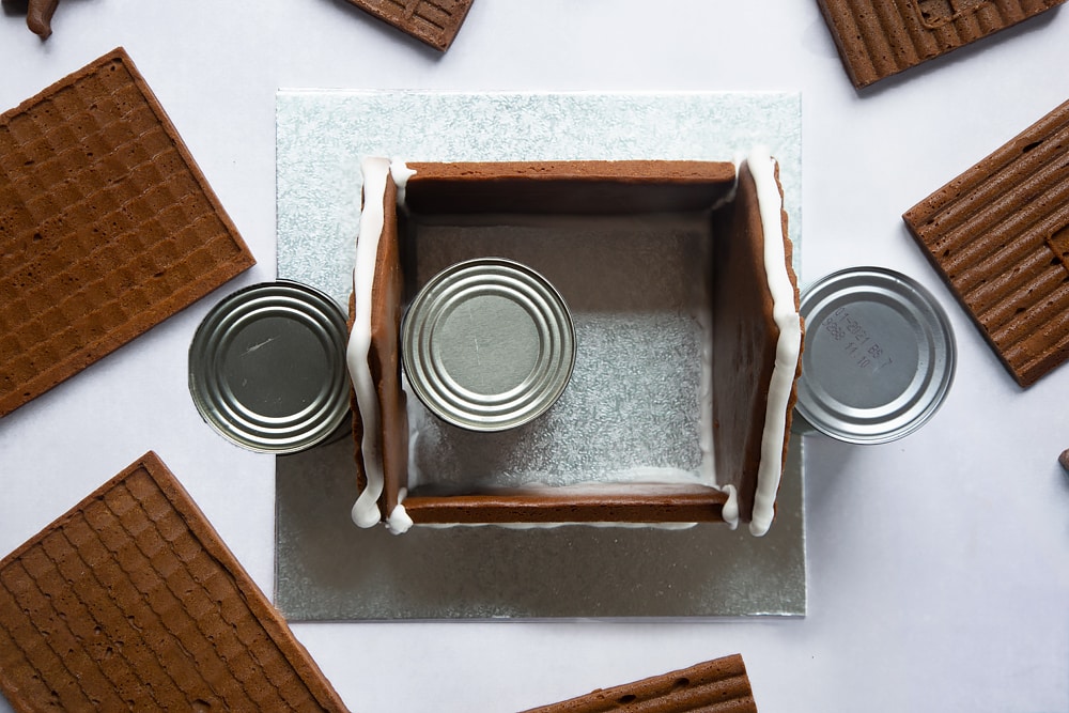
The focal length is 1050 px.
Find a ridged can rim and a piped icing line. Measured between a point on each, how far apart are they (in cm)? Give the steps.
Ridged can rim: at (270, 368), depth ≈ 45.2 cm
Piped icing line: at (785, 339), depth ≈ 38.5 cm
Gap in the image plane ≈ 20.5 cm
Depth gap = 45.2 − 38.5 = 6.7 cm
Distance = √(gap in the image plane² + depth gap²) = √(20.5² + 6.7²) = 21.6 cm
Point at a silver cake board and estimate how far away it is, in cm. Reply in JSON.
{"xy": [497, 553], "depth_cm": 50.3}
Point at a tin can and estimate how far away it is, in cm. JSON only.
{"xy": [873, 355], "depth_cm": 46.3}
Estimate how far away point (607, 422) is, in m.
0.493
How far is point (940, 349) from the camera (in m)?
0.464
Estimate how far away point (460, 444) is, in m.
0.490
